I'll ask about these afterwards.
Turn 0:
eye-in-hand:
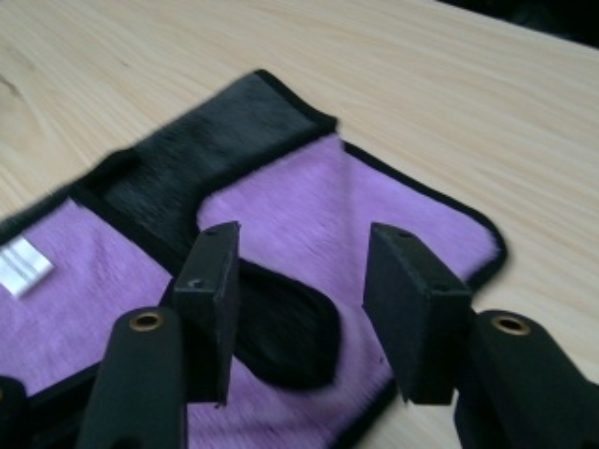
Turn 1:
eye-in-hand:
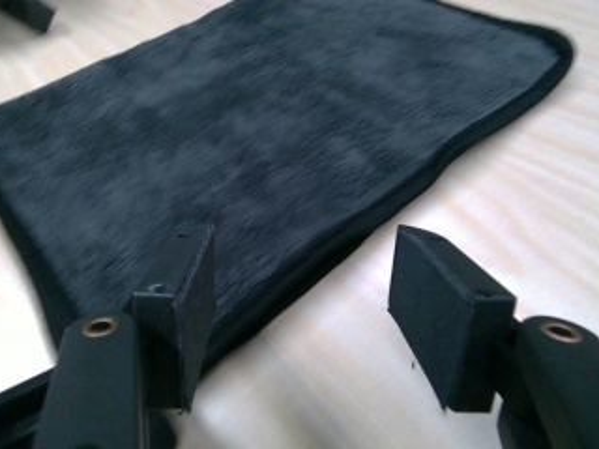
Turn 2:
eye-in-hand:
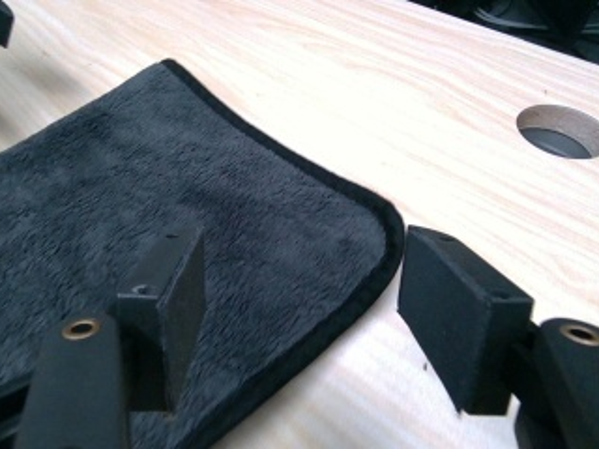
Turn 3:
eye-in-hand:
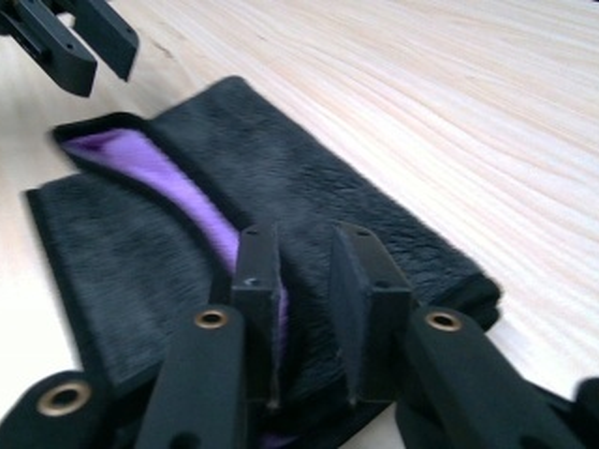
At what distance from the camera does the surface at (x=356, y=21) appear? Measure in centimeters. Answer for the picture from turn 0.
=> approx. 36.3 cm
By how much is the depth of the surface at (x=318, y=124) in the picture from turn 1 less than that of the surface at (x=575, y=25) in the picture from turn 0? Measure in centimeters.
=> 129.1 cm
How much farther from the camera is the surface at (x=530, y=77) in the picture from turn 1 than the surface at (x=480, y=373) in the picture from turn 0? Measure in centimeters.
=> 16.3 cm
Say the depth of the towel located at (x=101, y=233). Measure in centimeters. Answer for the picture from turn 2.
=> approx. 18.5 cm
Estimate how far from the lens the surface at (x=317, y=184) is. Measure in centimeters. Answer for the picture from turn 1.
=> approx. 18.9 cm
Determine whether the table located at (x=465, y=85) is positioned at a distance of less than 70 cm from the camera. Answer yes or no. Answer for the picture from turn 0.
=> yes
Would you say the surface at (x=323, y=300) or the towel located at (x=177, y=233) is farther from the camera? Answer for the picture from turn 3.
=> the towel located at (x=177, y=233)
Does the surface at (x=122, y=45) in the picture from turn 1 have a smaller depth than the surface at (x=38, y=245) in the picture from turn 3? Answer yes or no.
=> no
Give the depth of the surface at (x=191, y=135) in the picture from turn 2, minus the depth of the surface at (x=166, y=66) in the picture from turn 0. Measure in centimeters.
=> -9.1 cm
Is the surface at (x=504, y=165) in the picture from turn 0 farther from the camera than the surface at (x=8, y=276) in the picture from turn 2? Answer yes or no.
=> yes
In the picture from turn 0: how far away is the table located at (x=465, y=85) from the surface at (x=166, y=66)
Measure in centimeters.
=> approx. 22.7 cm
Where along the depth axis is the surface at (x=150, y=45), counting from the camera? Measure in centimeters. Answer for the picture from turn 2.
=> approx. 31.2 cm
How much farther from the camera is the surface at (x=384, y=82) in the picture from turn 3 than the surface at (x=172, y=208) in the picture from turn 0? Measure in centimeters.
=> 10.2 cm
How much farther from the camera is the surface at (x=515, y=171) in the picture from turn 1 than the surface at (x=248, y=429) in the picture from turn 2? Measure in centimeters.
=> 5.5 cm
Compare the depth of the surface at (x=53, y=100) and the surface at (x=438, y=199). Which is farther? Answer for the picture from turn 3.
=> the surface at (x=53, y=100)
